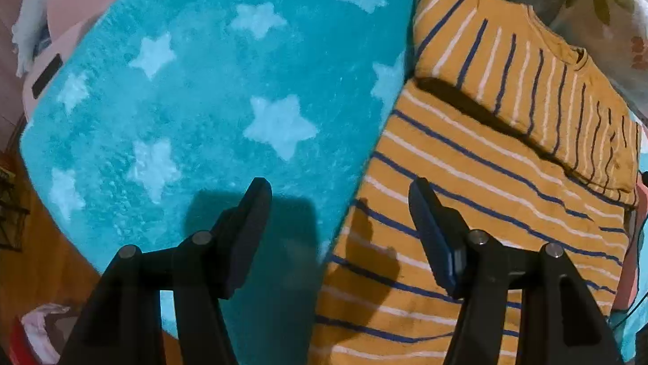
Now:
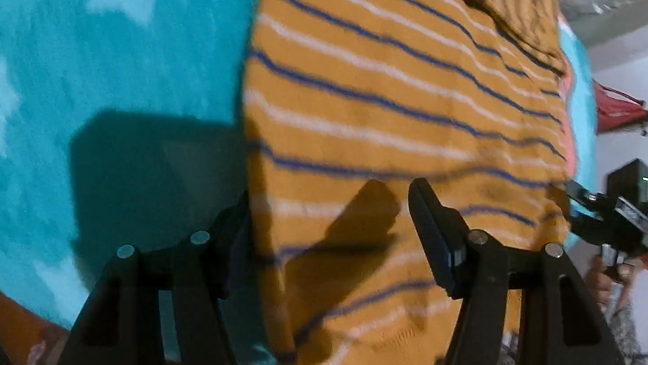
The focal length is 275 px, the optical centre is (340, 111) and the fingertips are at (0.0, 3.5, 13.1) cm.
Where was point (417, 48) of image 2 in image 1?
[481, 203]
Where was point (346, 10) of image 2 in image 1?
[430, 172]
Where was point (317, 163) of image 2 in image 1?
[380, 279]
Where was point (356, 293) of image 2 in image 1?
out of view
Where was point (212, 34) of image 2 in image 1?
[332, 178]
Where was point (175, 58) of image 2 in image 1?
[305, 189]
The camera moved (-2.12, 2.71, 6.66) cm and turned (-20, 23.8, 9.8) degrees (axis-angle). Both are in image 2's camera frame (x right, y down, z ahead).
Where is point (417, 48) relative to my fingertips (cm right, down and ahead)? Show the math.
In image 1: (481, 203)
Lens distortion: too large to triangulate
Depth ≈ 17.2 cm
Right of the camera ≈ 5.0 cm
Down from the camera ≈ -4.1 cm
From the fingertips = (right, down, depth) - fingertips = (5.0, -4.1, 17.2) - (0.0, 3.5, 13.1) = (5.0, -7.6, 4.1) cm
Is that point where the fingertips would close? no
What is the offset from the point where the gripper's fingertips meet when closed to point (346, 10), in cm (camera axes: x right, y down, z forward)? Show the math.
In image 1: (430, 172)
Lens distortion: too large to triangulate
Depth ≈ 15.3 cm
Right of the camera ≈ 0.3 cm
Down from the camera ≈ -5.8 cm
From the fingertips = (right, down, depth) - fingertips = (0.3, -5.8, 15.3) - (0.0, 3.5, 13.1) = (0.3, -9.3, 2.2) cm
Is that point where the fingertips would close? no
